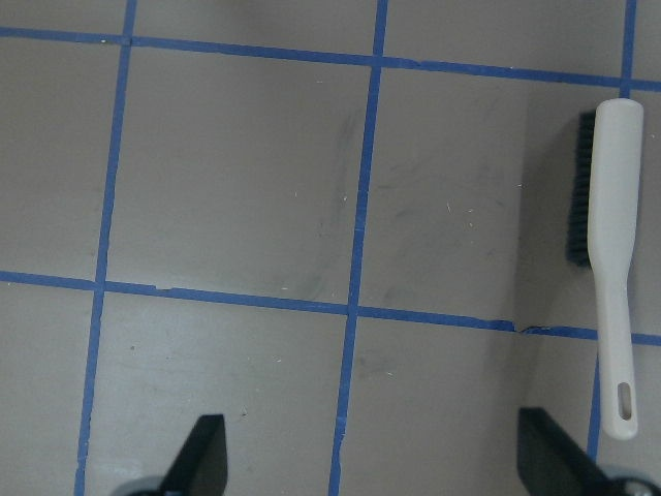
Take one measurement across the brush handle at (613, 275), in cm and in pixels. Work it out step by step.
Physical size: about 27.1 cm
Opposite edges: (611, 435), (616, 99)
Apparent size = sqrt((616 - 611)^2 + (435 - 99)^2) = 336 px
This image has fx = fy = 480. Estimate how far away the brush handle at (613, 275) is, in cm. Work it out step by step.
Distance from the camera = focal length * physical size / apparent size = 480 * 27.1 / 336 = 38.7 cm
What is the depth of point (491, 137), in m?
0.45
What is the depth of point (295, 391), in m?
0.46
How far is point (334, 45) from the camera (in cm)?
45.6
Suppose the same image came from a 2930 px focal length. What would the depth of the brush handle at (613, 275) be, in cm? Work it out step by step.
Distance from the camera = focal length * physical size / apparent size = 2930 * 27.1 / 336 = 236.3 cm
